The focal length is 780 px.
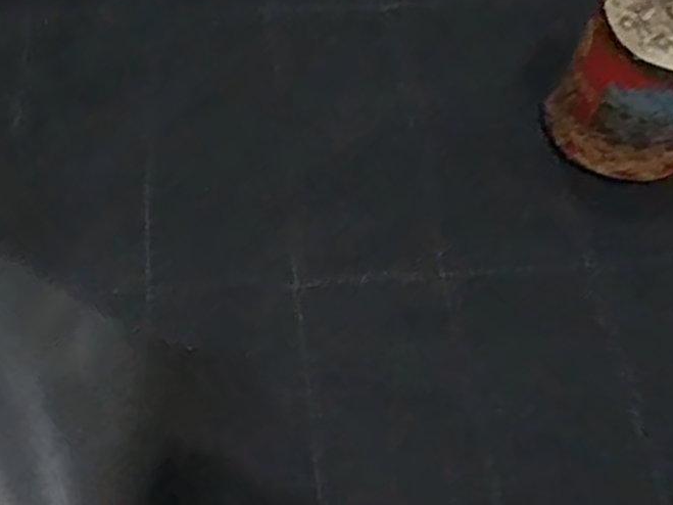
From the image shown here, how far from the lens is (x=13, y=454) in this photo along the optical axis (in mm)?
609

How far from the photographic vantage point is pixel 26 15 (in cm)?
89.0

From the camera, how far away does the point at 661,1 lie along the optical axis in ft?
2.465

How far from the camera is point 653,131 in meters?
0.781

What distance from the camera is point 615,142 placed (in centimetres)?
80.4

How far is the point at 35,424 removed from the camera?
0.619 meters
